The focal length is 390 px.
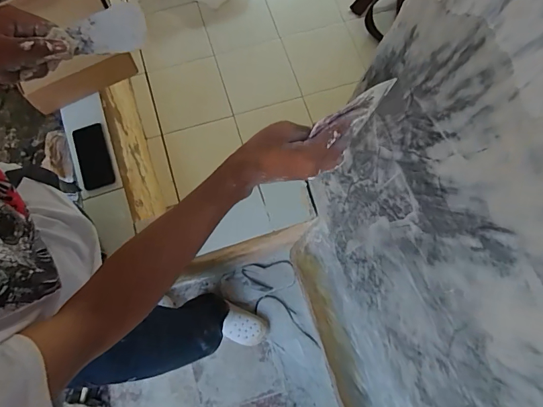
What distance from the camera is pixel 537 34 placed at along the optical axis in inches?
10.54

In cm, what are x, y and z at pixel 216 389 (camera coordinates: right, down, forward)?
(-19.8, 65.1, 137.0)

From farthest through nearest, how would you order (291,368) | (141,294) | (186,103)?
(186,103) → (291,368) → (141,294)

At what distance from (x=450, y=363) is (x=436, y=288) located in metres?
0.107

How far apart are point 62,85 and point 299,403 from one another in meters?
1.236

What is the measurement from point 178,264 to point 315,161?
0.196 m

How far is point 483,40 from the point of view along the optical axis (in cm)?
31.1

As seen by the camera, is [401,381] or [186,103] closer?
[401,381]

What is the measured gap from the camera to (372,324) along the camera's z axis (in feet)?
2.589

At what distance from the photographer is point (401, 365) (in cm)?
70.1

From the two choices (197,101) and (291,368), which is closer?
(291,368)

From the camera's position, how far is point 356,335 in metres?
0.912

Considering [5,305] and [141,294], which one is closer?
[5,305]

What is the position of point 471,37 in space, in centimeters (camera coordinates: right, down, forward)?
(16.1, -13.5, 32.3)

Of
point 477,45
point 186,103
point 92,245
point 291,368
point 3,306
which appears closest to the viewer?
point 3,306

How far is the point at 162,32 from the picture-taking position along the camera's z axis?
1.665 meters

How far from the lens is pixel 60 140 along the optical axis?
101.4cm

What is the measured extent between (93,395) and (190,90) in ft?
4.102

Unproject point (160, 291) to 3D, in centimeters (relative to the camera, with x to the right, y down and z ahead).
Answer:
(-12.4, 9.6, 42.0)

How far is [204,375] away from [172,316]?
0.642 metres

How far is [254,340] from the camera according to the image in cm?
134.8

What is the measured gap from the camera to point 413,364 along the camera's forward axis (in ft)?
2.127

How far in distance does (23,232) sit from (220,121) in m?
1.283
